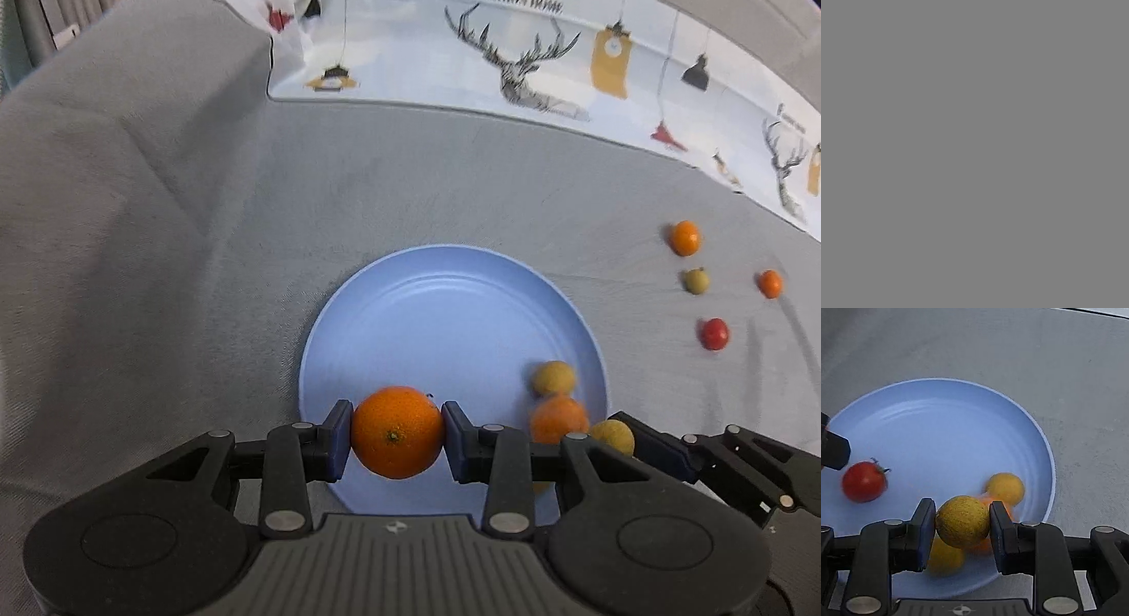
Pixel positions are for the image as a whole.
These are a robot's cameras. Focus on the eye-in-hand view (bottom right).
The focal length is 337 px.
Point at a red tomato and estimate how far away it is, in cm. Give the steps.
Location: (863, 482)
Edge pixels: (857, 463), (875, 498)
Size in pixels = √((875 − 857)² + (498 − 463)²) = 39 px
Actual size ≈ 3.0 cm
Distance from the camera = focal length × actual size ÷ size in pixels = 337 × 3.0 ÷ 39 = 25.9 cm
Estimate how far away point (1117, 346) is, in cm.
36.0
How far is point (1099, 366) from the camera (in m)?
0.34
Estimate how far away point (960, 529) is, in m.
0.12
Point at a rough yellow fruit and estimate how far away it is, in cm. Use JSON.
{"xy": [962, 521], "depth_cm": 11.9}
